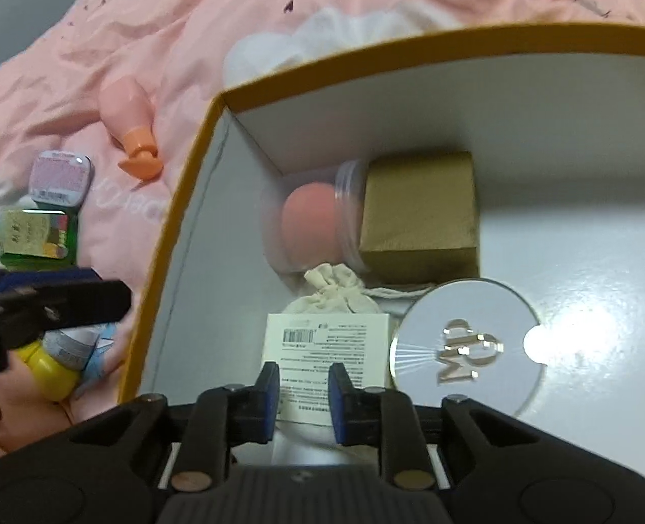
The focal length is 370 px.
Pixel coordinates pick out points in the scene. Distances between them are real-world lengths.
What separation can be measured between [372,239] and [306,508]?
5.88 inches

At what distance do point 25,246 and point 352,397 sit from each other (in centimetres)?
29.8

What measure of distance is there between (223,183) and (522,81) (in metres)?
0.153

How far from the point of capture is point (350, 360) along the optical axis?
0.598 ft

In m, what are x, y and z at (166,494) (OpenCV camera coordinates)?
(-0.025, 0.038, 0.050)

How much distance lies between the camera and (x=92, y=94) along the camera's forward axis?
29.1 cm

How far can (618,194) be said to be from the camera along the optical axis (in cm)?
17.6

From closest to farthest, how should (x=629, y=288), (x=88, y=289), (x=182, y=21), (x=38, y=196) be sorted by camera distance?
(x=88, y=289)
(x=629, y=288)
(x=38, y=196)
(x=182, y=21)

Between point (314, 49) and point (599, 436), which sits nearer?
point (599, 436)

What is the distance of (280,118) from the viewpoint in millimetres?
189

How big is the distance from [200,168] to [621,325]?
0.749 feet

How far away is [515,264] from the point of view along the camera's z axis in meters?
0.190

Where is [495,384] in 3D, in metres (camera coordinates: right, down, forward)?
(0.078, 0.053, 0.151)

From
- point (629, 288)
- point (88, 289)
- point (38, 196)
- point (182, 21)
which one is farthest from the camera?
point (182, 21)

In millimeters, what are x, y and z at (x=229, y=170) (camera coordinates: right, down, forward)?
(-47, -47, 186)

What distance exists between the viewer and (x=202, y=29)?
295 mm

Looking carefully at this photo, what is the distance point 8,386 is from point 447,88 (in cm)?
34.8

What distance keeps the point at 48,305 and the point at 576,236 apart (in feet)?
0.831

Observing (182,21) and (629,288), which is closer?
(629,288)

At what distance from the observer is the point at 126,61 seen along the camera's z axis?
306 mm

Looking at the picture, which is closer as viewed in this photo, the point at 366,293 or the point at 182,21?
the point at 366,293

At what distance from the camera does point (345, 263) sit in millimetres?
201

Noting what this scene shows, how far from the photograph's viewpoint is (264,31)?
0.916ft
